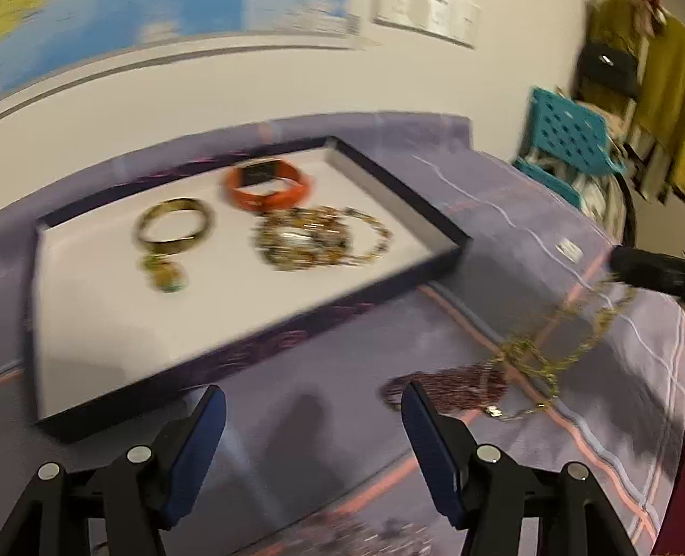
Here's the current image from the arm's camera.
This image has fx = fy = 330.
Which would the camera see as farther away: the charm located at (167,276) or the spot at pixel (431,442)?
I think the charm located at (167,276).

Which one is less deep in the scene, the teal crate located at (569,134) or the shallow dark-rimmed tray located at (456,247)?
the shallow dark-rimmed tray

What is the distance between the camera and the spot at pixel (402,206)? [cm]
Looks like 28 centimeters.

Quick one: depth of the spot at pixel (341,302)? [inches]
I'd say 7 inches.

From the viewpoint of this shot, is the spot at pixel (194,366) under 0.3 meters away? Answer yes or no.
Yes

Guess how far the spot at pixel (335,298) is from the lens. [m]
It's roughly 0.17 meters from the lens.

